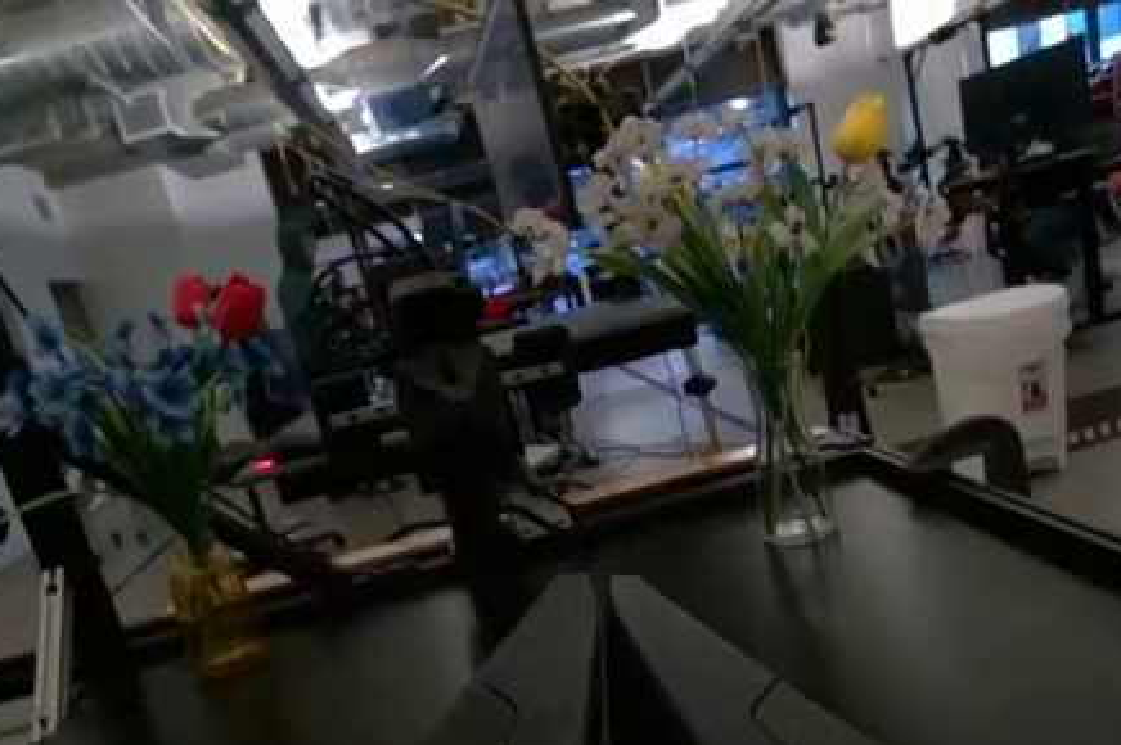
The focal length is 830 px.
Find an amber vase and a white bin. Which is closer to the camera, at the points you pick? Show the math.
Amber vase: at (204, 579), depth ≈ 67.6 cm
White bin: at (993, 337), depth ≈ 260.7 cm
Depths: 67.6 < 260.7
Answer: amber vase
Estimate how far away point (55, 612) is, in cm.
70.7
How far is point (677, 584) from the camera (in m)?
0.62
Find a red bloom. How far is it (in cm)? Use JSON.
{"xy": [240, 304], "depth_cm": 59.3}
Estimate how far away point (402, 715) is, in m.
0.53
